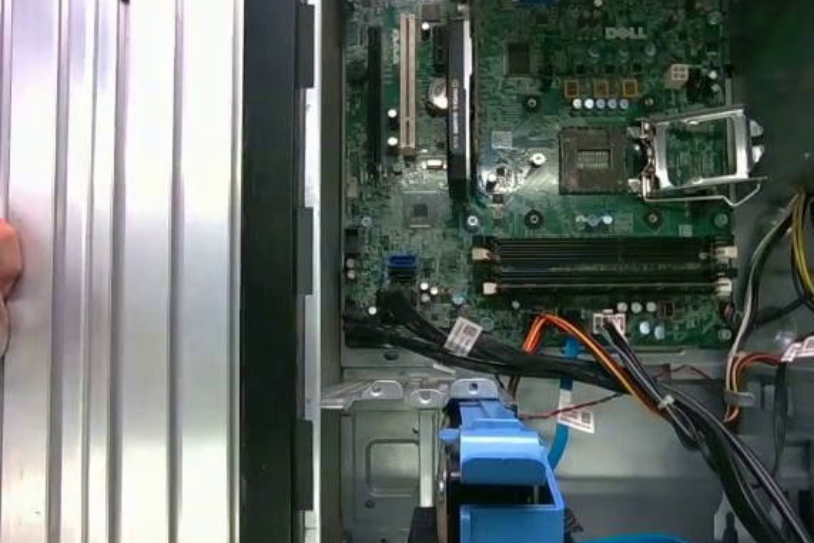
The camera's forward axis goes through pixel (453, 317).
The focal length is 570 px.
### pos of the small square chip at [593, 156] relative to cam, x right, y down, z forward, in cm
(8.9, -10.3, 35.8)

